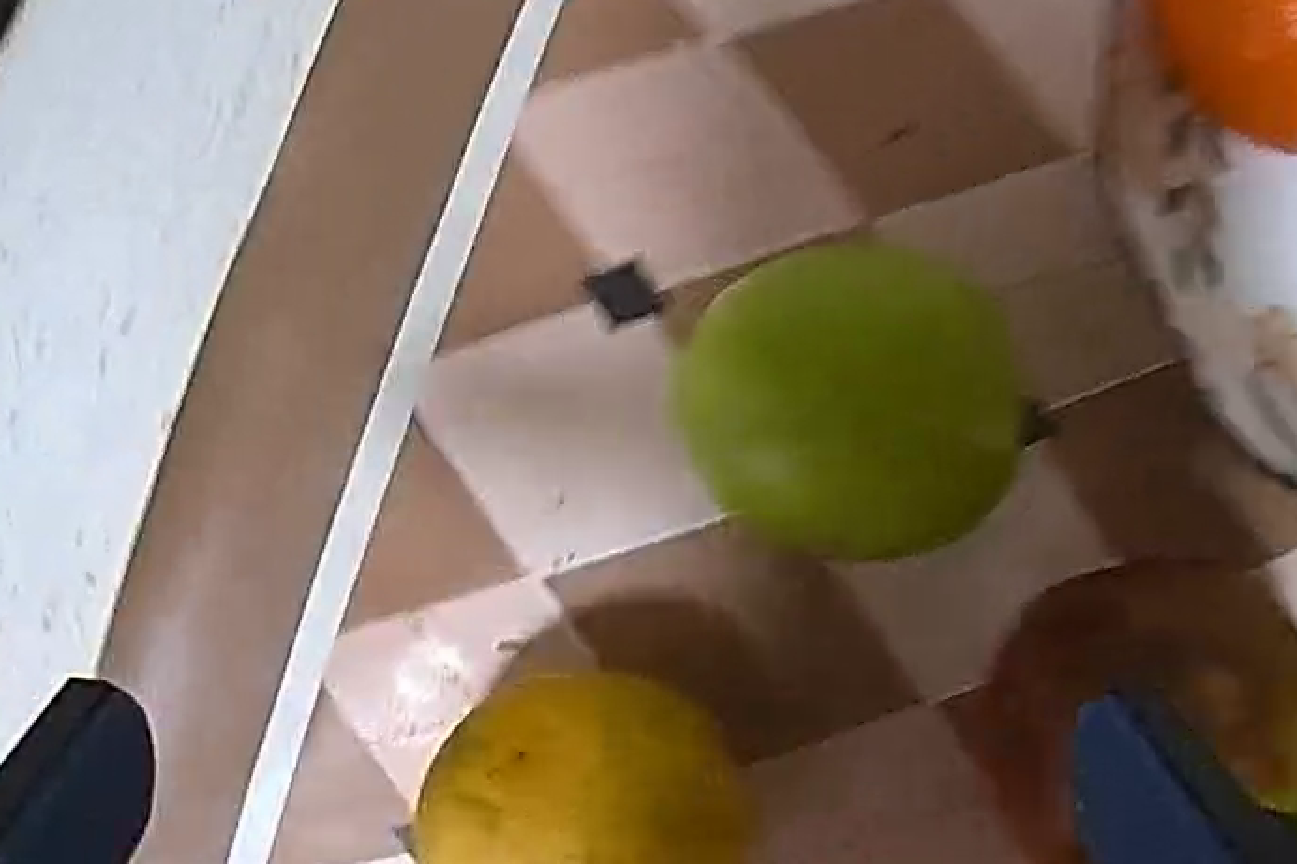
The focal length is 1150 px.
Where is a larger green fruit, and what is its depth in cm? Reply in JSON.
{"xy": [849, 387], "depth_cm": 18.2}
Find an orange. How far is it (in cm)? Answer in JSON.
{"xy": [1286, 14], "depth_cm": 18.1}
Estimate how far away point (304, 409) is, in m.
0.240
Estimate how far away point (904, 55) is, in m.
0.243
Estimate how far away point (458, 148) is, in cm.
24.7
